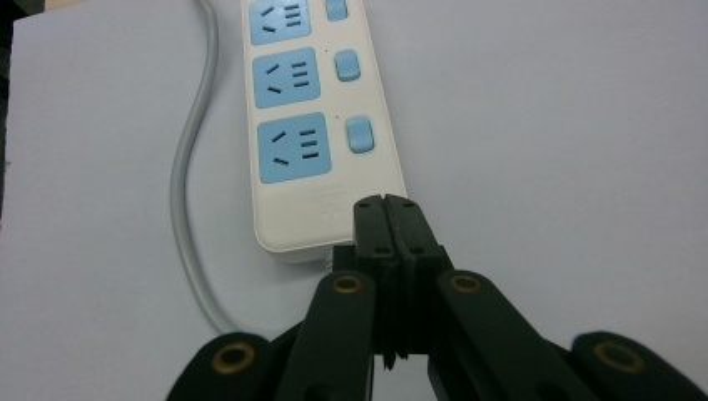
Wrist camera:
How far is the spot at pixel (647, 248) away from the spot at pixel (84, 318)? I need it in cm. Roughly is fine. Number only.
28
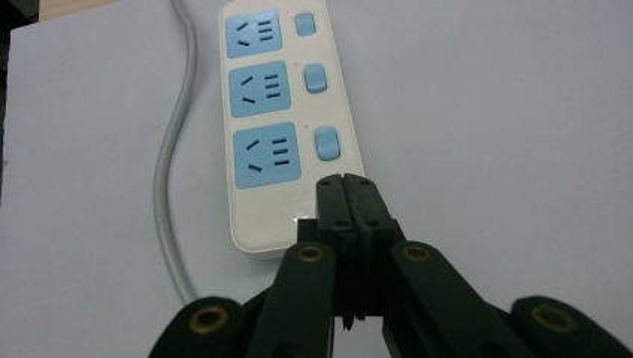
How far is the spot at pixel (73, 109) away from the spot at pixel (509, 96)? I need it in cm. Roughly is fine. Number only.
30
